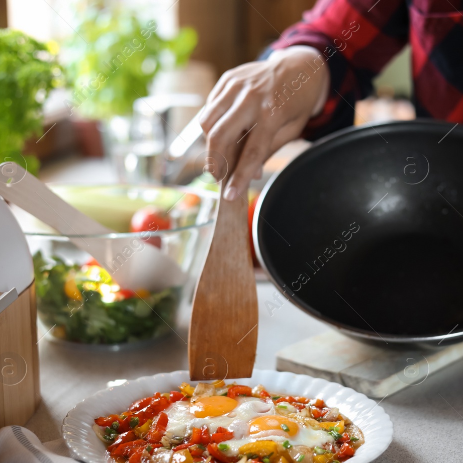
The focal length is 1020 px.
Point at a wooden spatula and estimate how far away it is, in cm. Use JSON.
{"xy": [225, 301], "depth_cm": 83.3}
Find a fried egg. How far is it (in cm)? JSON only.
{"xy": [242, 422], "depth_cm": 76.1}
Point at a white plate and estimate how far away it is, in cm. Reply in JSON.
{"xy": [272, 382], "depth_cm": 84.3}
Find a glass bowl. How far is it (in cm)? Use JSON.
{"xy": [94, 289], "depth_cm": 91.5}
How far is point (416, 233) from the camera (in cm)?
98.3
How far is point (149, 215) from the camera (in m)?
1.022
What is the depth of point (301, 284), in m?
0.925
